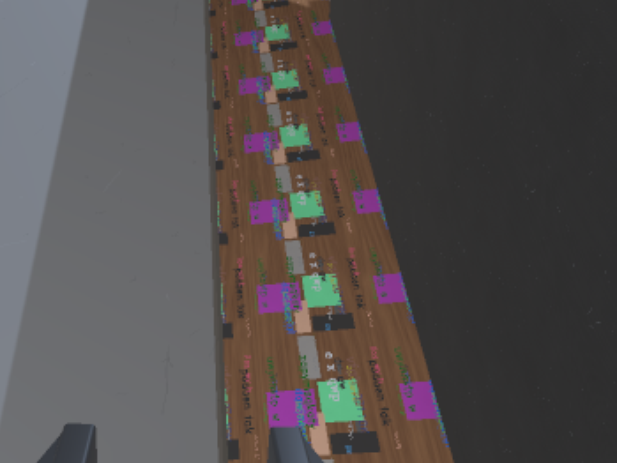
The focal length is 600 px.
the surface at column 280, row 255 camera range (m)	1.088
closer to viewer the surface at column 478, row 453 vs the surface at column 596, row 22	surface at column 596, row 22
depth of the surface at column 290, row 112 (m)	1.338
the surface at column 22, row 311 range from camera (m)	0.310
